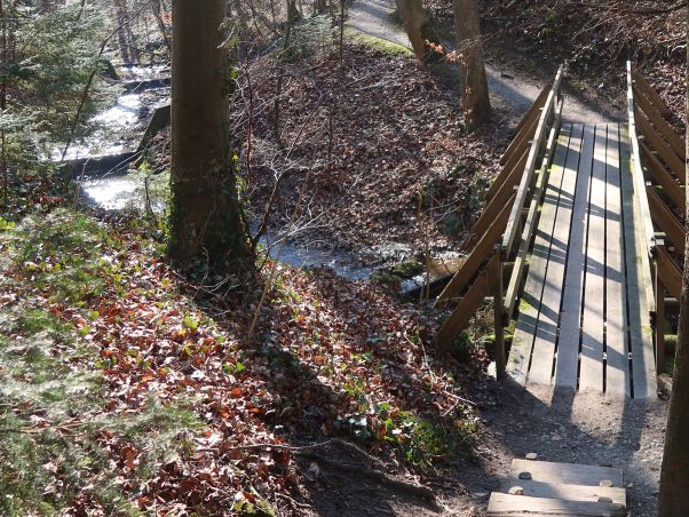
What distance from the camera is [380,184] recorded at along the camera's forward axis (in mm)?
17084

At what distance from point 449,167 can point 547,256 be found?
20.4 ft

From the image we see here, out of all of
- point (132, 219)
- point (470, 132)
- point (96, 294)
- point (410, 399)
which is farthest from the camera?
point (470, 132)

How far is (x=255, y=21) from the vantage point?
510 inches

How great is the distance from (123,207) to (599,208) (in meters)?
6.99

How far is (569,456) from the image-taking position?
7.48m

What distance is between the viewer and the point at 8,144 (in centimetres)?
964

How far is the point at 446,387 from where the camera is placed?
8.51m

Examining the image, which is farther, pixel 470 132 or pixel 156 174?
pixel 470 132

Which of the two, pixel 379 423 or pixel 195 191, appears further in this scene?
pixel 195 191

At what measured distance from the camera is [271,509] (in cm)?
485

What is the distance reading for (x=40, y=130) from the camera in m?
11.6

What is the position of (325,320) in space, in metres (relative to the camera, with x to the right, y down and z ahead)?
(-0.20, 0.67, 9.14)

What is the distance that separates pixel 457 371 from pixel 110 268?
3743mm

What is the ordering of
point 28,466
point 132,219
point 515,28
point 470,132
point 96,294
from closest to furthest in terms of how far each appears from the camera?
point 28,466 → point 96,294 → point 132,219 → point 470,132 → point 515,28

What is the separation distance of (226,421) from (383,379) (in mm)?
2865

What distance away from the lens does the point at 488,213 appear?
1262 cm

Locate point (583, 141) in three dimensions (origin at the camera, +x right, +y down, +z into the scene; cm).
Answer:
(472, -232, 1633)

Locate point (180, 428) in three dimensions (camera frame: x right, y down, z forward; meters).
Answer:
(-0.56, 0.59, 2.97)

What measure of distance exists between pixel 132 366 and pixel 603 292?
6.29 m

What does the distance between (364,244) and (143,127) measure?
833 cm

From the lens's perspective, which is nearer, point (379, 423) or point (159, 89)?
point (379, 423)

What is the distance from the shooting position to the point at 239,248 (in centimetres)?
872
